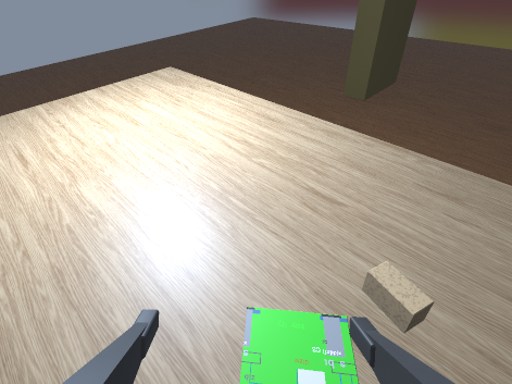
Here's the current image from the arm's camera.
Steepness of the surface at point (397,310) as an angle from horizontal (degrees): 90
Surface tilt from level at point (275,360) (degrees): 0
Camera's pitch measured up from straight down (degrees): 50
